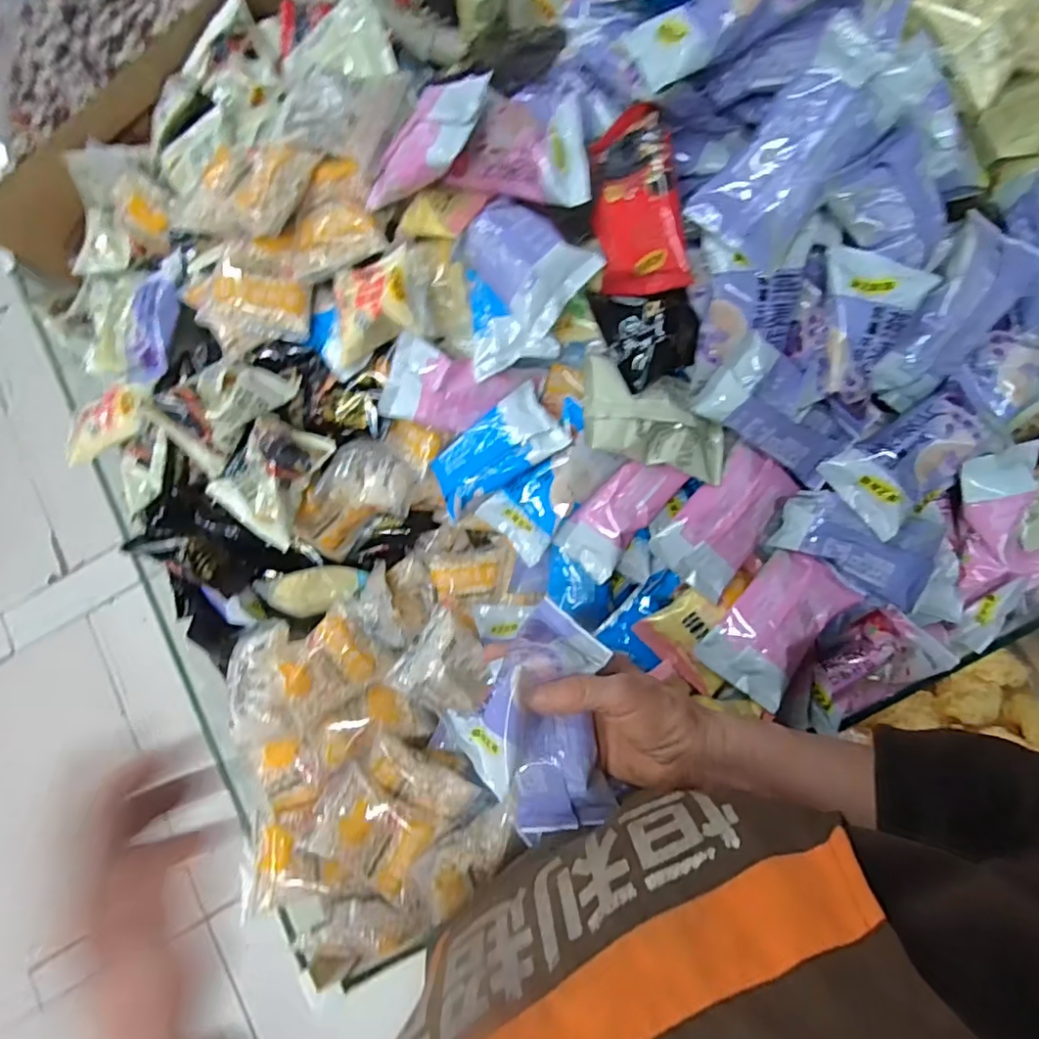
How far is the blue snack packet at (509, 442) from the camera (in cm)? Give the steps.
Edge pixels: (445, 506), (558, 421)
True size ≈ 10.8 cm
Size in the image = √((558 − 445)² + (506 − 421)²) = 141 px
Focal length ≈ 600 px
Depth = focal length × true size ÷ size in the image = 600 × 10.8 ÷ 141 = 46.0 cm
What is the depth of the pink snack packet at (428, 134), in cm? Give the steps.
Edge pixels: (471, 74), (390, 205)
True size ≈ 10.6 cm
Size in the image = √((471 − 390)² + (205 − 74)²) = 154 px
Depth = focal length × true size ÷ size in the image = 600 × 10.6 ÷ 154 = 41.3 cm
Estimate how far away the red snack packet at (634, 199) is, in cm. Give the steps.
Edge pixels: (625, 110), (656, 296)
True size ≈ 12.0 cm
Size in the image = √((656 − 625)² + (296 − 110)²) = 189 px
Depth = focal length × true size ÷ size in the image = 600 × 12.0 ÷ 189 = 38.1 cm
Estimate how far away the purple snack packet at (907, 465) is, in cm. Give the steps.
Edge pixels: (848, 507), (964, 405)
True size ≈ 10.6 cm
Size in the image = √((964 − 848)² + (507 − 405)²) = 154 px
Depth = focal length × true size ÷ size in the image = 600 × 10.6 ÷ 154 = 41.3 cm
